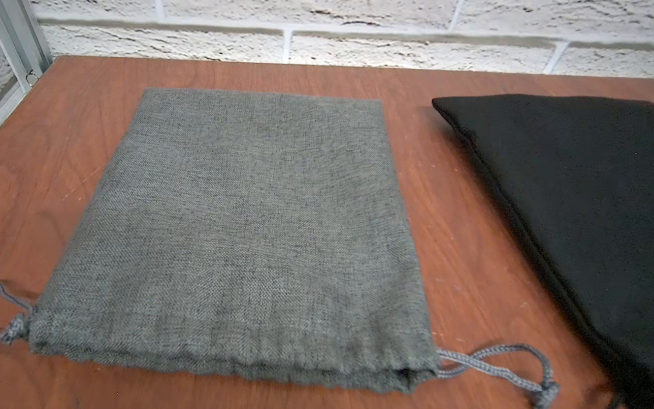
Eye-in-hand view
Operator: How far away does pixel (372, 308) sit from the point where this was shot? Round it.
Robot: It's about 17 cm away.
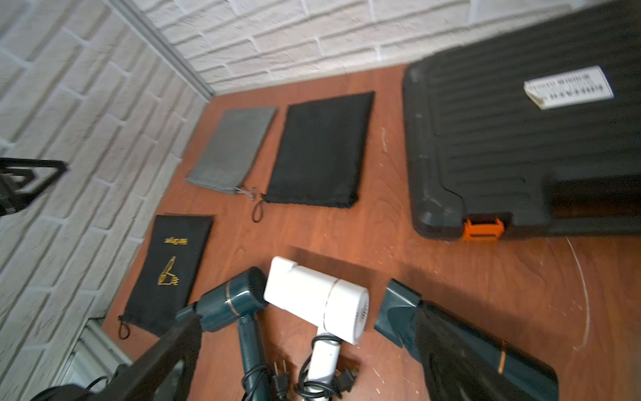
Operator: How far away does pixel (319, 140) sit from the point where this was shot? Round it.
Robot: It's about 46 cm away.
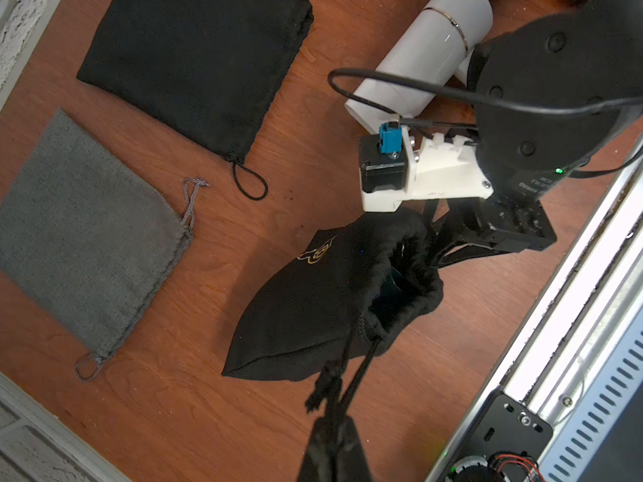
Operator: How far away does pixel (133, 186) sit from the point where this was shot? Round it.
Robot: It's about 42 cm away.
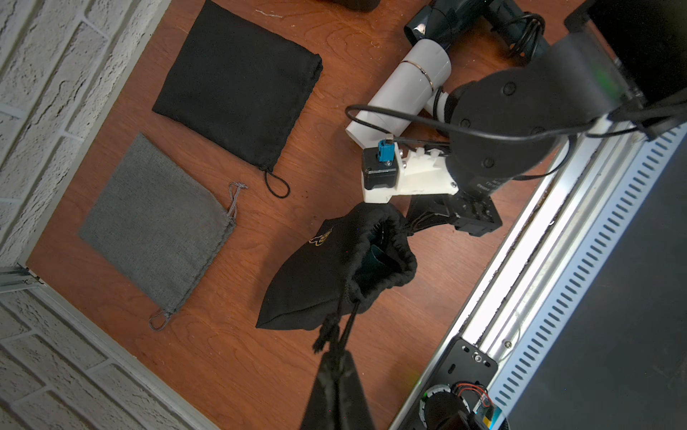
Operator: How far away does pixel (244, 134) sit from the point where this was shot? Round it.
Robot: It's about 40 cm away.
